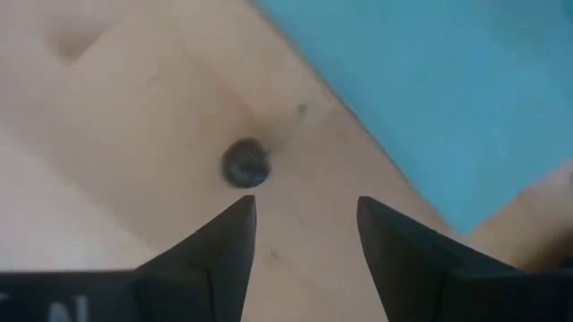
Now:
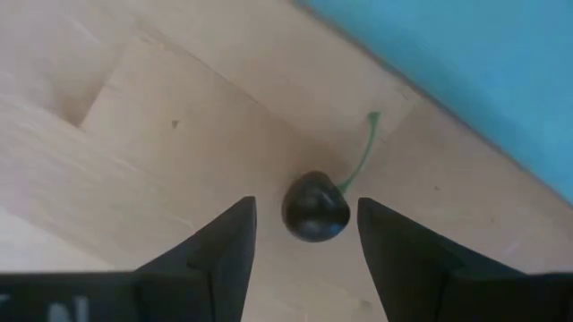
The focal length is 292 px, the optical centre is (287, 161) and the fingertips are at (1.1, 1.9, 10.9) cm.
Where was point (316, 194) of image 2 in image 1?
[246, 154]
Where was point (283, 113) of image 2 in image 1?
[238, 88]
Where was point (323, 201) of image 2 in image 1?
[251, 159]
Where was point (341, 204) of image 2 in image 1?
[264, 162]
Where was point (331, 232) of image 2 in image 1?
[255, 182]
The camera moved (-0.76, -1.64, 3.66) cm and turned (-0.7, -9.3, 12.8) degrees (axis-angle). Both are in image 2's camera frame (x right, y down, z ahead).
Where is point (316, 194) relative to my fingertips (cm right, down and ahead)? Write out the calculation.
In image 1: (246, 154)
Lens distortion: small
Corrected for the turn = (246, 154) rotated by (0.7, 9.3, -12.8) degrees = (292, 154)
Disparity in y = 154 - 194 = -40 px
Pixels from centre = 154 - 161 = -7 px
Depth = (focal length * move down - pixels from centre * move ahead) / disparity = (292 * (-1.64) - (-7) * 3.66) / (-40) = (-478.88 - (-25.62)) / (-40) = -453.26 / (-40) = 11.3 cm
Right of the camera = (x - centre x) * depth / focal length = (316 - 287) * 11.3 / 292 = 1.1 cm
Down from the camera = (y - centre y) * depth / focal length = (194 - 161) * 11.3 / 292 = 1.3 cm
From the fingertips = (right, down, depth) - fingertips = (1.1, 1.3, 11.3) - (1.1, 1.9, 10.9) = (0.0, -0.6, 0.4) cm
Would the fingertips close on that exact spot? maybe
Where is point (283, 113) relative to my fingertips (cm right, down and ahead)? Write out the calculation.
In image 1: (238, 88)
Lens distortion: small
Corrected for the turn = (238, 88) rotated by (0.7, 9.3, -12.8) degrees = (270, 93)
Disparity in y = 93 - 113 = -20 px
Pixels from centre = 93 - 161 = -68 px
Depth = (focal length * move down - pixels from centre * move ahead) / disparity = (292 * (-1.64) - (-68) * 3.66) / (-20) = (-478.88 - (-248.88)) / (-20) = -230 / (-20) = 11.5 cm
Right of the camera = (x - centre x) * depth / focal length = (283 - 287) * 11.5 / 292 = -0.2 cm
Down from the camera = (y - centre y) * depth / focal length = (113 - 161) * 11.5 / 292 = -1.9 cm
From the fingertips = (right, down, depth) - fingertips = (-0.2, -1.9, 11.5) - (1.1, 1.9, 10.9) = (-1.3, -3.8, 0.6) cm
Would the fingertips close on that exact spot? no
